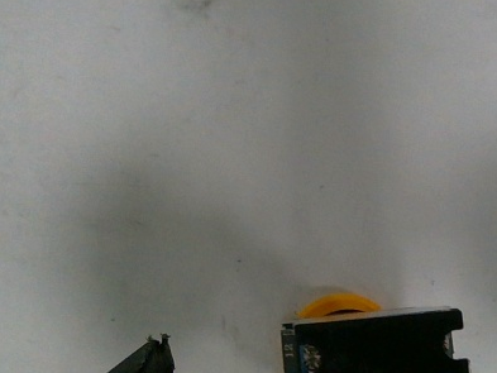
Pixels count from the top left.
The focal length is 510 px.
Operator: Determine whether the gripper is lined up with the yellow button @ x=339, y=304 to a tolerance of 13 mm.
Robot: Nope.
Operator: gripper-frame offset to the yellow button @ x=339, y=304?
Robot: Left by 4 mm, then down by 29 mm, then forward by 52 mm.
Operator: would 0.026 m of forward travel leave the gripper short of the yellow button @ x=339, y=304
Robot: Yep.
